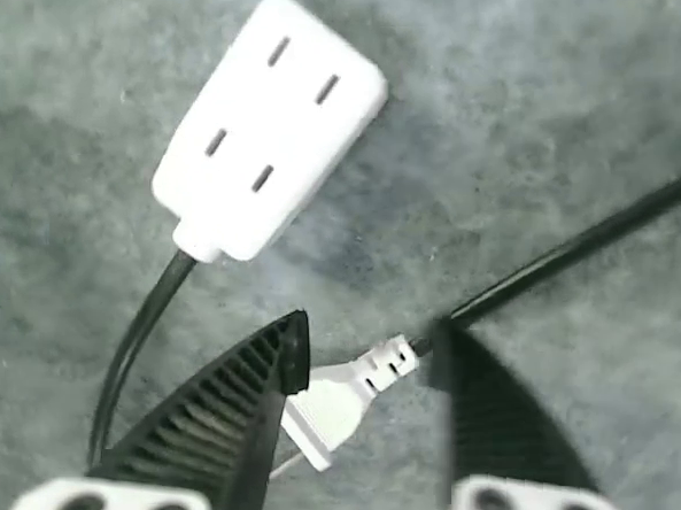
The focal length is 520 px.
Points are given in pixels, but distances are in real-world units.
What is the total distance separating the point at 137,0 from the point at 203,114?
1.53 inches

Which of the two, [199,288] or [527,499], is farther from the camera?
[199,288]

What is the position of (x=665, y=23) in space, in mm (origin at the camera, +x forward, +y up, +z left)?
(107, 49, -68)

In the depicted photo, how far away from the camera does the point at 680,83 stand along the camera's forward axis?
109mm

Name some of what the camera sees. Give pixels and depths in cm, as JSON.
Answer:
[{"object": "plug", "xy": [331, 406], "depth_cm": 13.4}, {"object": "outlet socket", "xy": [270, 126], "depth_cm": 10.4}]

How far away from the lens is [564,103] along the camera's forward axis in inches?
4.48

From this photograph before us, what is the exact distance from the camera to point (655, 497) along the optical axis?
0.14 m

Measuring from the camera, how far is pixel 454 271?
5.05 inches

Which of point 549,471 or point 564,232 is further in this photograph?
point 564,232

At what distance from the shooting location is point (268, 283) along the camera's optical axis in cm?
13.6

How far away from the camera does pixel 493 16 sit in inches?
4.37

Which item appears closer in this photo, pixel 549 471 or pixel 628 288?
pixel 549 471

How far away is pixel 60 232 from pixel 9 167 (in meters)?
0.02

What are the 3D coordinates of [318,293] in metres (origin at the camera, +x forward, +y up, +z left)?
(0.135, -0.010, 0.006)

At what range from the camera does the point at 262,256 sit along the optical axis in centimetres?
13.4

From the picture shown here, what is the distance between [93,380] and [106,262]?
0.120 ft

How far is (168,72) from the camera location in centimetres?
12.4
